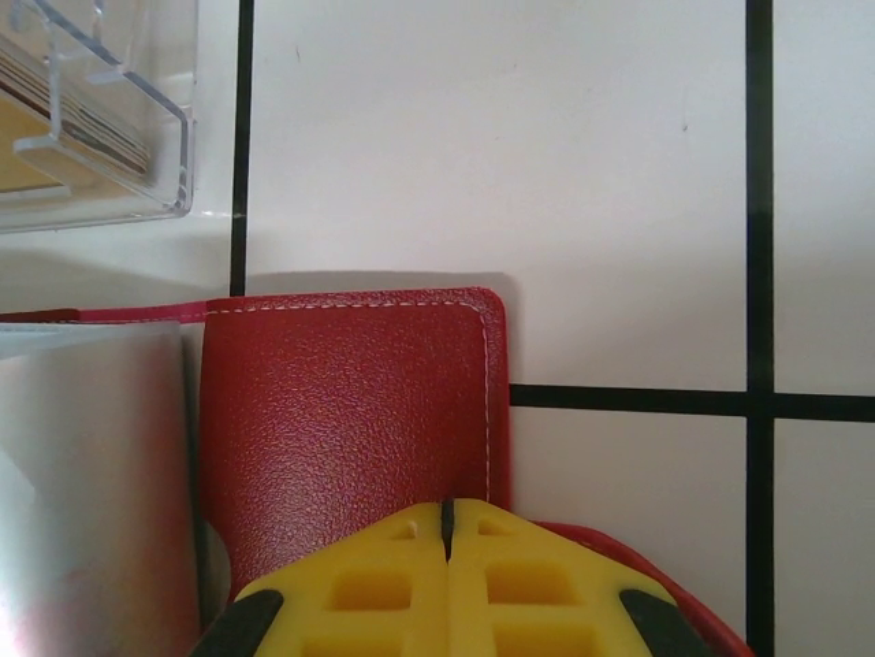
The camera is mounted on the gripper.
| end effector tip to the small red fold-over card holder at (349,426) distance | 2.6 cm |
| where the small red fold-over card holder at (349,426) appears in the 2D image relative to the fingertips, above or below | above |
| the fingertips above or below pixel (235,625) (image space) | above |
